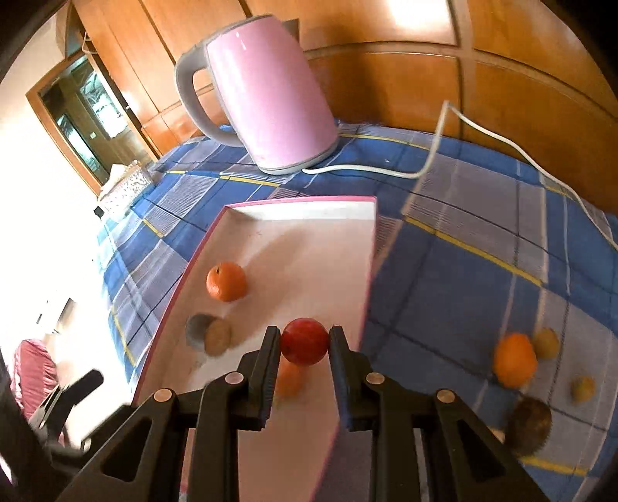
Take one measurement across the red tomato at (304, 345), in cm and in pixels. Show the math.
Actual span ≈ 2.4 cm
Opposite edges: (304, 317), (304, 365)
Span in pixels = 365 − 317 = 48 px
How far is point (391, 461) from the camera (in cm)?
4.1
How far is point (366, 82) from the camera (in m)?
0.31
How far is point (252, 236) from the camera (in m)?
0.28
